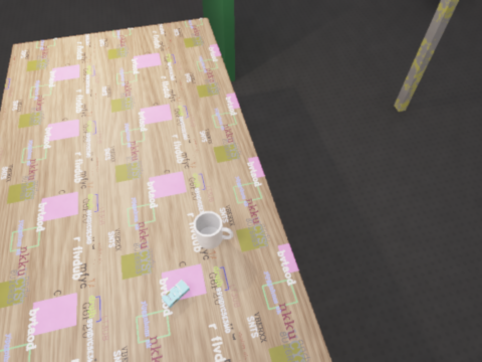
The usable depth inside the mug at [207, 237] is 2.9 inches.
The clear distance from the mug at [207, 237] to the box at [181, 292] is 4.3 inches.
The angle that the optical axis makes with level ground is 54 degrees.
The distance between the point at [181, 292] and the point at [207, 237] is 5.9 inches.
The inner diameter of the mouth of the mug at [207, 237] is 2.6 inches.
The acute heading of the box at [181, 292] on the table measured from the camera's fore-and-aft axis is 45 degrees.
